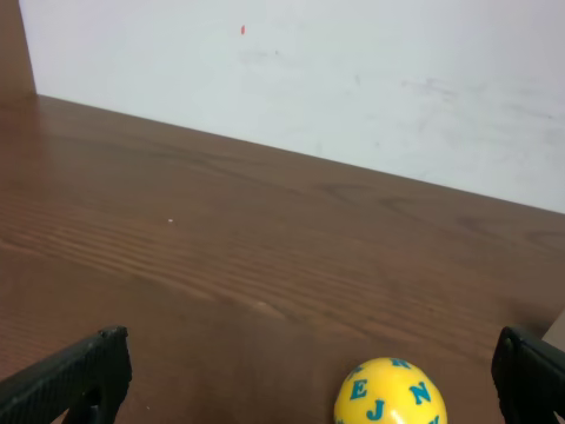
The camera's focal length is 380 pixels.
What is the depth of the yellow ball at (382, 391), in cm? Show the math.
Real size ~ 5.6 cm
Opposite edges: (340, 391), (438, 391)
Size in the image = 438 - 340 = 98 px
Distance from the camera = focal length * real size / size in the image = 380 * 5.6 / 98 = 21.7 cm
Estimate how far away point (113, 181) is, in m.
0.453
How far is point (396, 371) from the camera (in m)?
0.219
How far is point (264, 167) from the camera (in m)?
0.553
